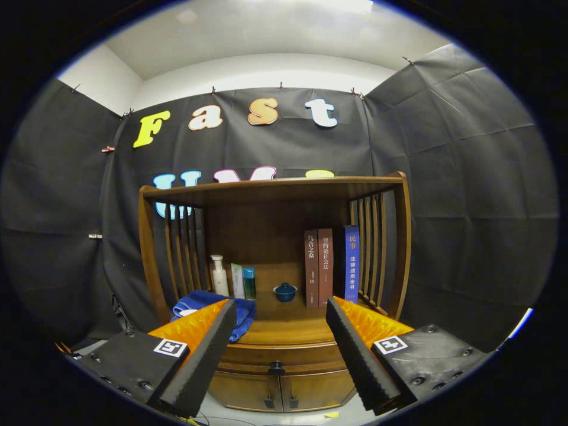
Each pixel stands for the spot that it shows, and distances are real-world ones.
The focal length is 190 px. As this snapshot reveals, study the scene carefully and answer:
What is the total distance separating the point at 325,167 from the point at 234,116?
700 mm

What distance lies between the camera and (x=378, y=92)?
1048 mm

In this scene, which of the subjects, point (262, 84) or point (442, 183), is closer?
point (442, 183)

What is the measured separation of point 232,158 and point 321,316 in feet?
3.306

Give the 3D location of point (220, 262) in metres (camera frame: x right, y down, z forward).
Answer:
(-0.199, 0.176, 0.566)

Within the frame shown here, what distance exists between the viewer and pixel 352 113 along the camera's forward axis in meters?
1.156

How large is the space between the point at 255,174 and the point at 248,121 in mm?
436

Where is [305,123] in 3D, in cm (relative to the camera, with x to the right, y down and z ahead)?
(14.1, -66.0, 112.3)

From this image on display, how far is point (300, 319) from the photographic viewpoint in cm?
43.5

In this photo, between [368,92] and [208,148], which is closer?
[208,148]

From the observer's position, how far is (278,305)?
532 millimetres

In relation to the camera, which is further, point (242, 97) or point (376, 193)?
point (242, 97)

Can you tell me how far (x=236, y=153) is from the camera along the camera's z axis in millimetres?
1067

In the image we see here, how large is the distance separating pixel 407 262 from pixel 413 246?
2.209ft

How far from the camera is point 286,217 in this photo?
26.90 inches

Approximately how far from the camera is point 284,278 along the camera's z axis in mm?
671

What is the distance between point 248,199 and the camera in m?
0.509

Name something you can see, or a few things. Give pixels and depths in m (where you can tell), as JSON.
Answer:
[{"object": "wooden countertop", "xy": [285, 328], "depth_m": 0.392}, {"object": "white bottle", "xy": [219, 276], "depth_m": 0.550}, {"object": "small blue lidded bowl", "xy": [285, 291], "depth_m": 0.550}, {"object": "small dark knob", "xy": [276, 368]}, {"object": "blue cloth", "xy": [247, 310], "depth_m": 0.413}]
